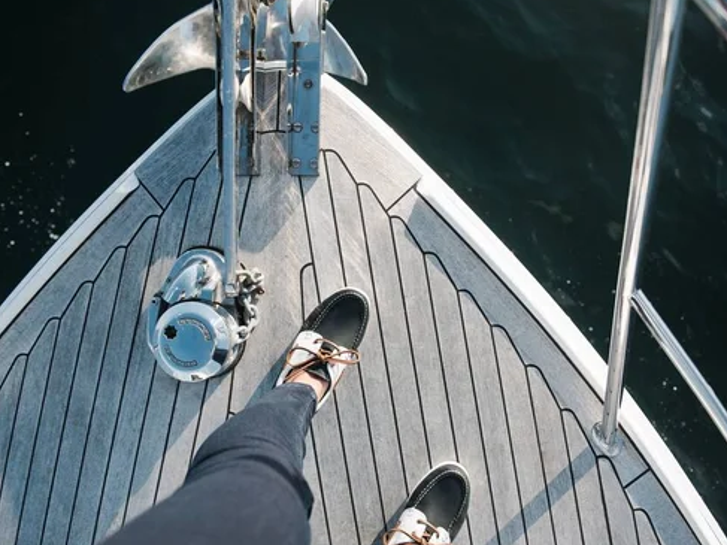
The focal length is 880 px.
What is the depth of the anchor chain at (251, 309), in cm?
195.8
